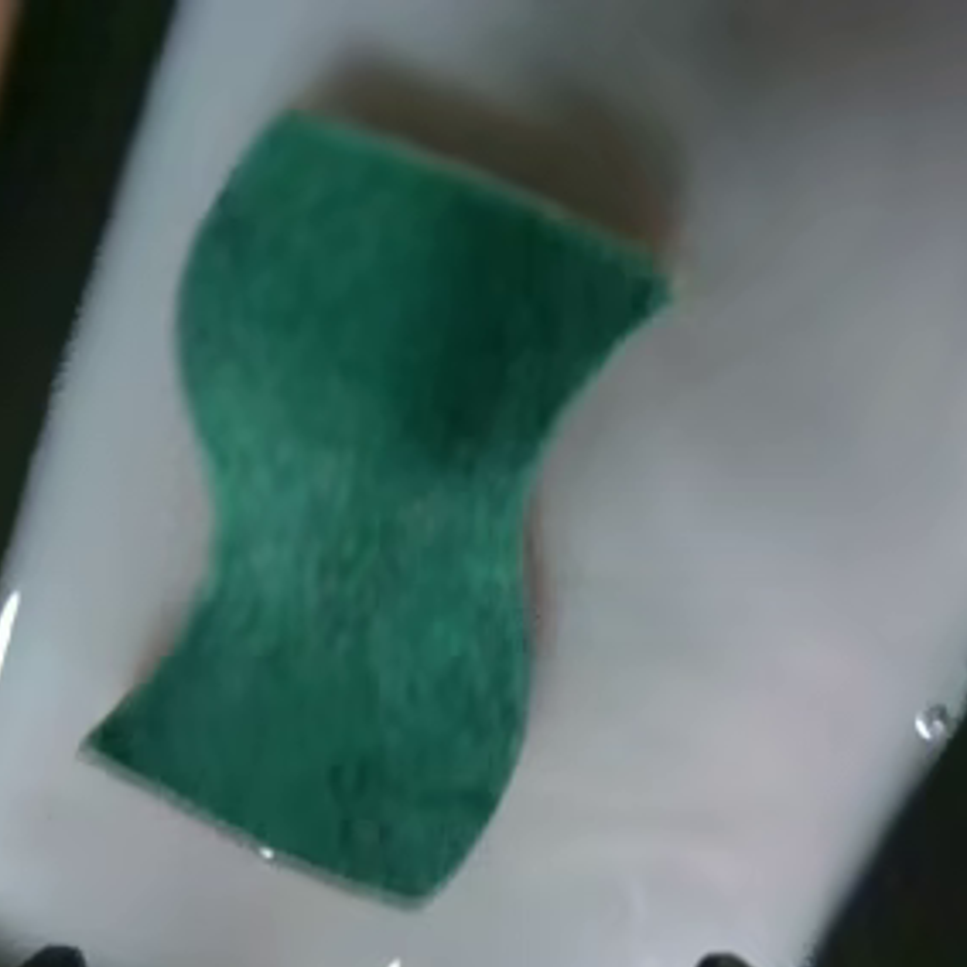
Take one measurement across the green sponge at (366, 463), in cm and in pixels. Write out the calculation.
Actual size: about 11.0 cm
Opposite edges: (247, 835), (460, 171)
Apparent size = sqrt((460 - 247)^2 + (835 - 171)^2) = 697 px
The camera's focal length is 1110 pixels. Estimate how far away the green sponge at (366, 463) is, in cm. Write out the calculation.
Depth = focal length * actual size / apparent size = 1110 * 11.0 / 697 = 17.5 cm
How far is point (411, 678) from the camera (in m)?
0.181
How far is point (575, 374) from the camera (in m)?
0.167
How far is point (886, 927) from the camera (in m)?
0.200
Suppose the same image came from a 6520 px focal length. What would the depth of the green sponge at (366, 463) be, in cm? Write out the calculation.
Depth = focal length * actual size / apparent size = 6520 * 11.0 / 697 = 102.9 cm
